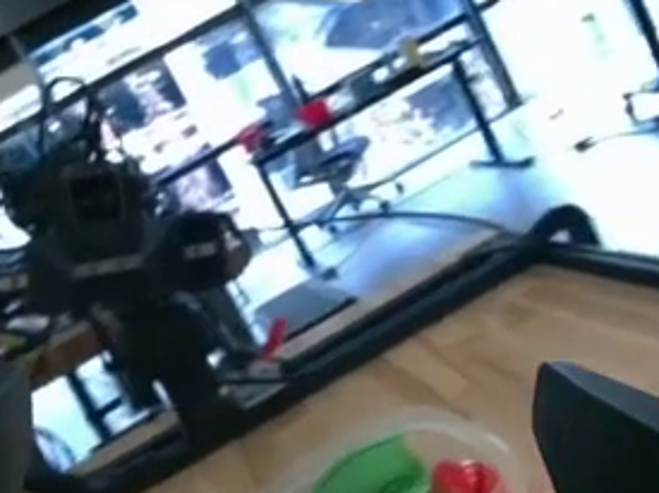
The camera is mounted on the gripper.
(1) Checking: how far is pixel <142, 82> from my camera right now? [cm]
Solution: 407 cm
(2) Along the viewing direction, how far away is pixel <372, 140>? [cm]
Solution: 437 cm
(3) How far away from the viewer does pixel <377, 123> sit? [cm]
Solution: 437 cm
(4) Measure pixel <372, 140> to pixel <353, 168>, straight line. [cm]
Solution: 19 cm
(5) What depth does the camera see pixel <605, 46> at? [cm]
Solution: 449 cm
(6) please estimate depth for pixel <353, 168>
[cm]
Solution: 436 cm
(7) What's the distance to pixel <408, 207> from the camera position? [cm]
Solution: 440 cm
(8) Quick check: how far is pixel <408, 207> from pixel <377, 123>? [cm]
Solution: 49 cm
